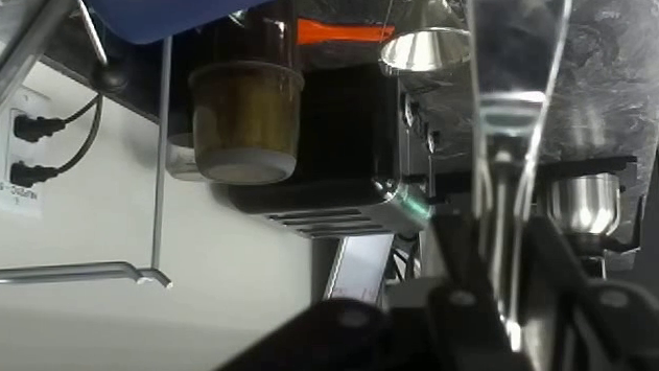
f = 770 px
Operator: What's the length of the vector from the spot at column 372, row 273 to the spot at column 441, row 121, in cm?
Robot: Roughly 36.3 cm.
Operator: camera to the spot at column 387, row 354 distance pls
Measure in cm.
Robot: Roughly 12.0 cm.
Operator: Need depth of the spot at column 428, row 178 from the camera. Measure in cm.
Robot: Roughly 107.2 cm.
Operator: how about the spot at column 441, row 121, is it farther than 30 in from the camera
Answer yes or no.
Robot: Yes.
